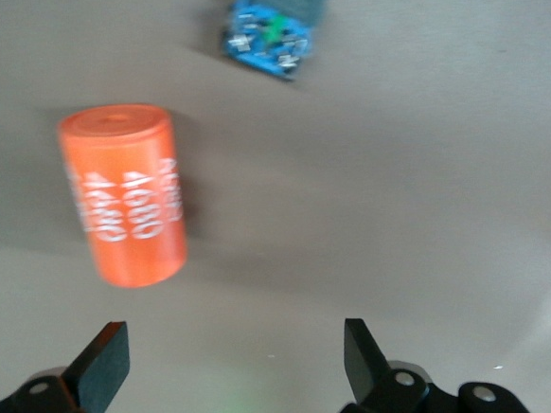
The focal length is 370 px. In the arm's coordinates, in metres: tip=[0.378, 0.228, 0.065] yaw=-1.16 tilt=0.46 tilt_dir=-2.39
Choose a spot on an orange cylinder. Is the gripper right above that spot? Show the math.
Orange cylinder: at (118, 147)
Spot straight below the gripper: (224, 231)
Error right in the picture ≈ -0.042 m
Error up in the picture ≈ 0.076 m
Picture right, in the arm's axes = (cos(yaw), sin(yaw)) = (cos(-1.16), sin(-1.16)) = (0.399, -0.917)
Picture up, in the arm's axes = (-sin(yaw), cos(yaw)) = (0.917, 0.399)
Move = error right * picture right + error up * picture up = -0.042 * (0.399, -0.917) + 0.076 * (0.917, 0.399) = (0.053, 0.069) m
Target = tip + move = (0.378, 0.228) + (0.053, 0.069) = (0.431, 0.297) m
Distance to move = sqrt(0.053^2 + 0.069^2) = 0.087 m
Lined up (within 0.02 m)? 0.087 >= 0.02, so no
